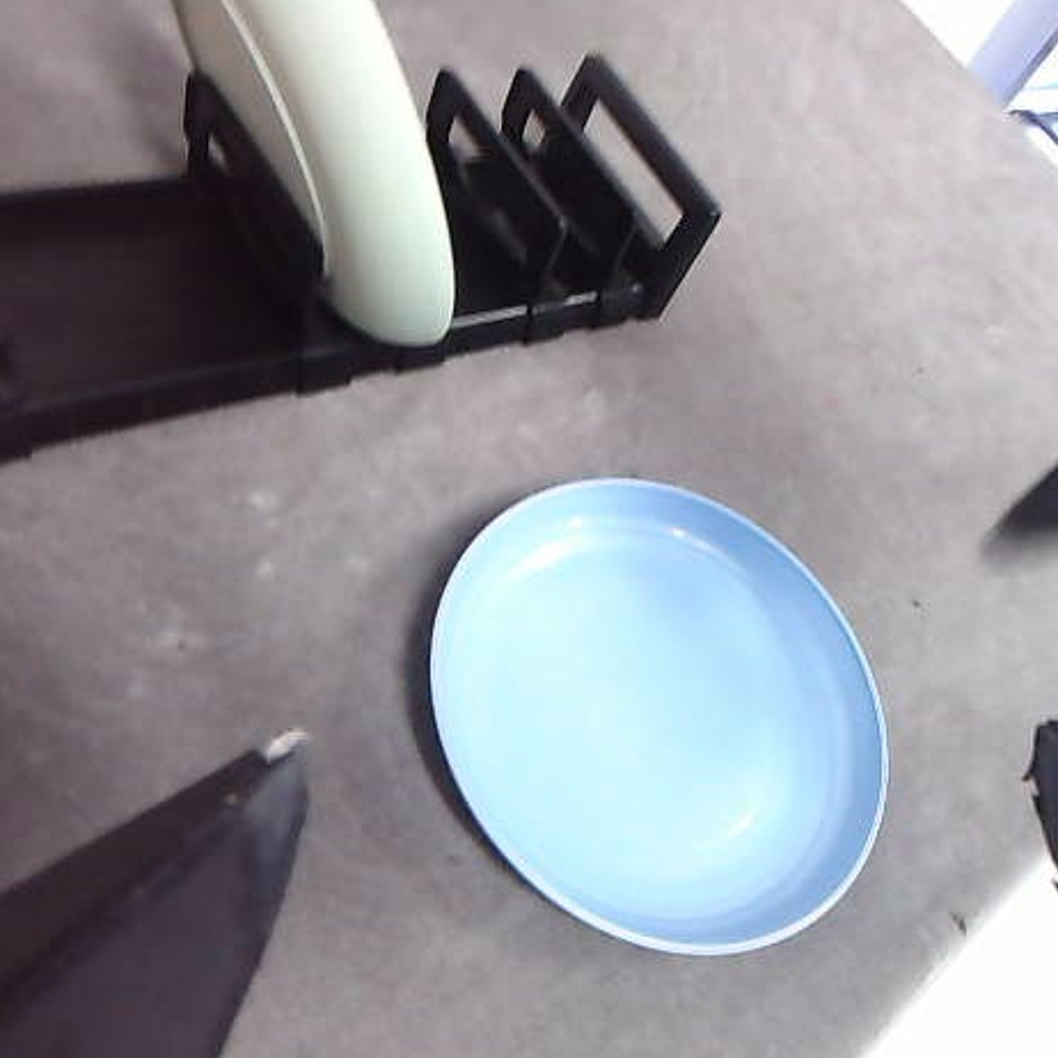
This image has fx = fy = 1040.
Would someone who claims the black rack at x=97, y=308 lies right of the image centre be mistaken?
yes
Which side of the black rack at x=97, y=308 do I nudge, left or right, so it ends up closer to the middle of the image?
left
